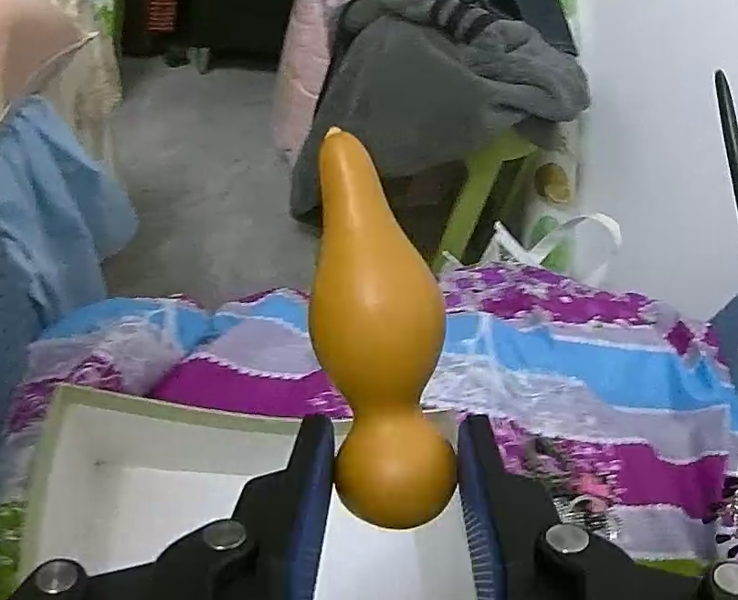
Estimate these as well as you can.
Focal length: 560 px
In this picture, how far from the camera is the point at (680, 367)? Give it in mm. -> 513 mm
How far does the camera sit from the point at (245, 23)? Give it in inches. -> 54.5 in
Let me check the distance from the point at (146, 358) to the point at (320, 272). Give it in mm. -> 313 mm
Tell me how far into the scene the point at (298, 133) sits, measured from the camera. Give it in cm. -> 118.7 cm
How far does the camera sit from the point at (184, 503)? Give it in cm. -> 36.2 cm
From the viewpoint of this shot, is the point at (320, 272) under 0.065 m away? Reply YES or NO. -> NO
